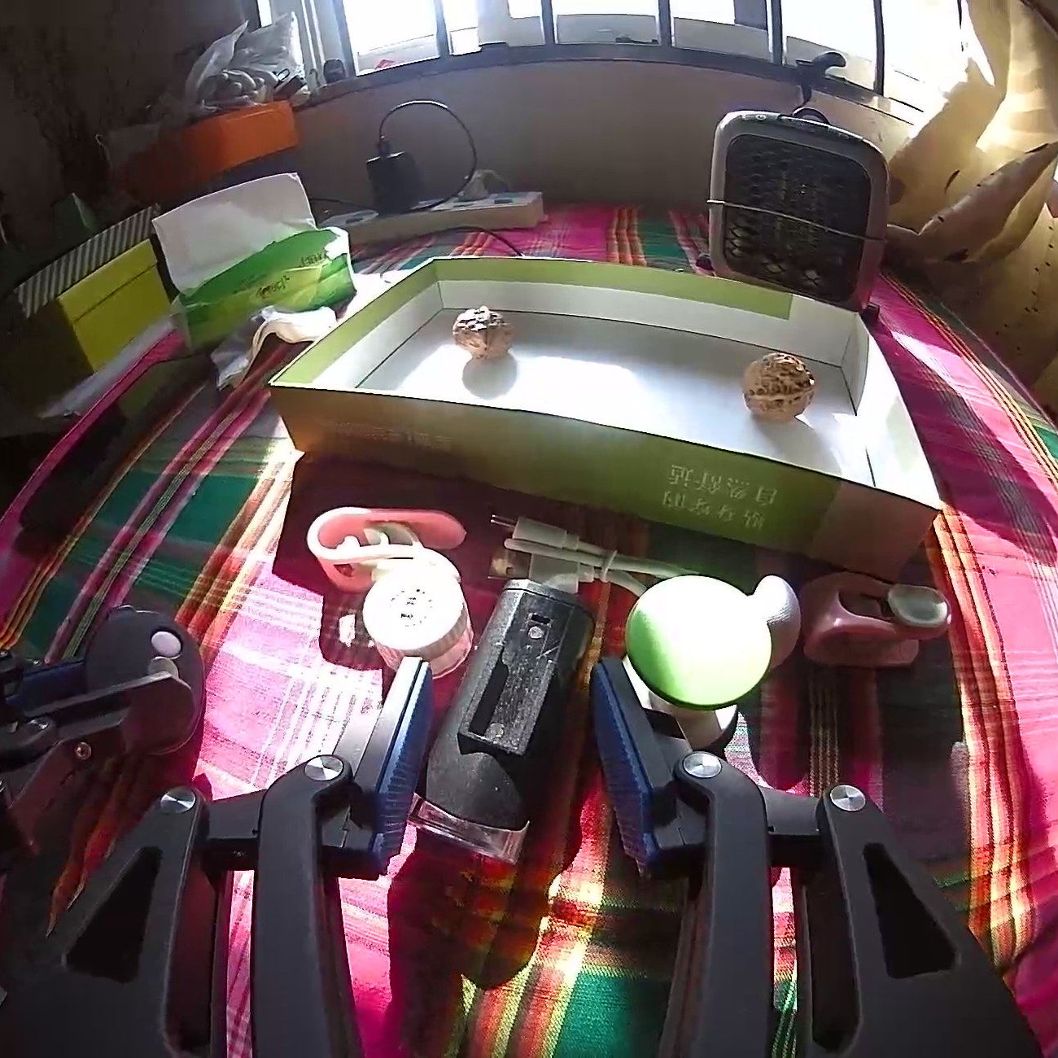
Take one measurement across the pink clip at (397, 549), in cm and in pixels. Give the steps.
True span: about 4.3 cm
Opposite edges: (309, 549), (449, 549)
Span in pixels = 449 - 309 = 140 px
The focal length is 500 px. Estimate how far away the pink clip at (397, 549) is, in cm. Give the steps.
Distance = focal length * true span / span in pixels = 500 * 4.3 / 140 = 15.4 cm
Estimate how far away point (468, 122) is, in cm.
46.1
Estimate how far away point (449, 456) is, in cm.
16.9
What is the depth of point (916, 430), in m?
0.180
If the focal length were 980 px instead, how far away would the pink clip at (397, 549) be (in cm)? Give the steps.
Distance = focal length * true span / span in pixels = 980 * 4.3 / 140 = 30.1 cm
